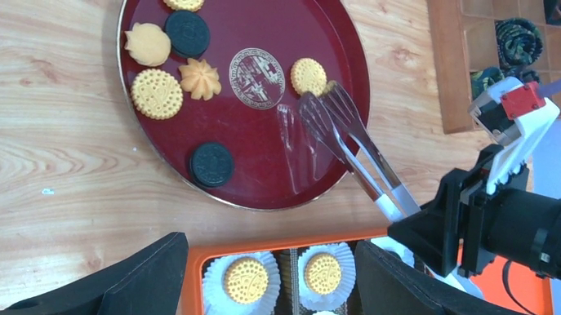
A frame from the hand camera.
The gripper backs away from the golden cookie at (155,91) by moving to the right.
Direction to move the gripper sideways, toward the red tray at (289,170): right.
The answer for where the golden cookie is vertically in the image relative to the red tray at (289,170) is up.
